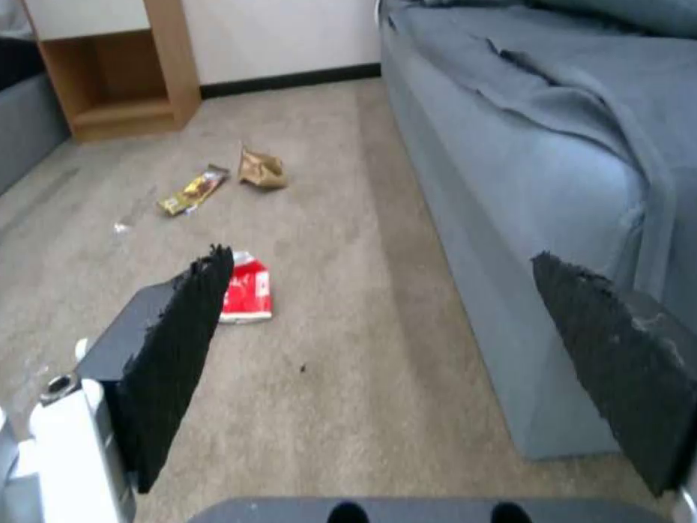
When you look at this picture and think about how far things are from the camera, which would you say is nearer, the spot at pixel (x=372, y=207) or the packet @ (x=246, y=291)? the packet @ (x=246, y=291)
Compute the depth of the spot at pixel (x=562, y=178) in camera coordinates. ~29.2 cm
I need to know which of the spot at pixel (x=266, y=482) and the spot at pixel (x=264, y=322) is farther from the camera. the spot at pixel (x=264, y=322)
Ranking the spot at pixel (x=645, y=320) and the spot at pixel (x=342, y=422) by distance from the camera, which comes out farther? the spot at pixel (x=342, y=422)
Please report the distance between the lens and the spot at pixel (x=515, y=227). ~35.4 cm
If I drew a straight line from the spot at pixel (x=342, y=422) to the packet @ (x=246, y=291), how long would it be? ~27.4 cm
